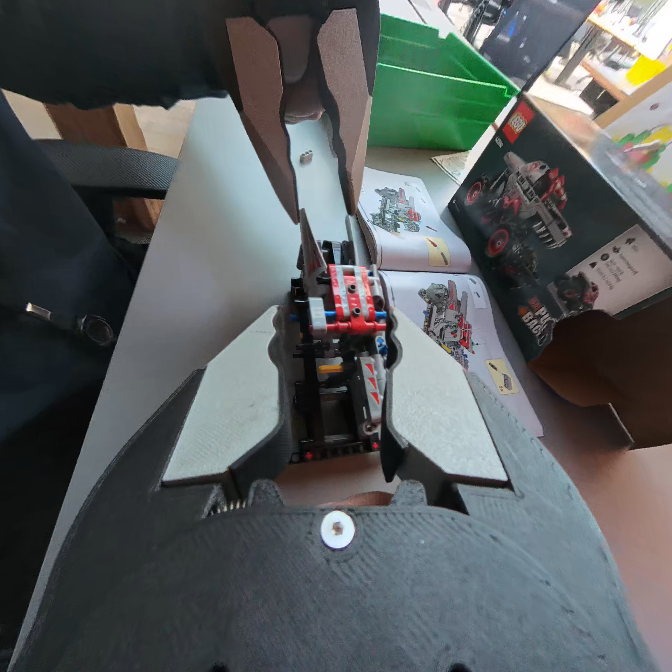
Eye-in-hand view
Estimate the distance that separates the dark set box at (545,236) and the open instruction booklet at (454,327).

12.5 cm

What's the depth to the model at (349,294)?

16.8 cm

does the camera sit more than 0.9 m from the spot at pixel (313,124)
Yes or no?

no

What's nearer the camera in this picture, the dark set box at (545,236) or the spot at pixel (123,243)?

the dark set box at (545,236)

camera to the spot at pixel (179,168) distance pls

31.6 cm

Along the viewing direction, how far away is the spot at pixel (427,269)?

33.0 cm

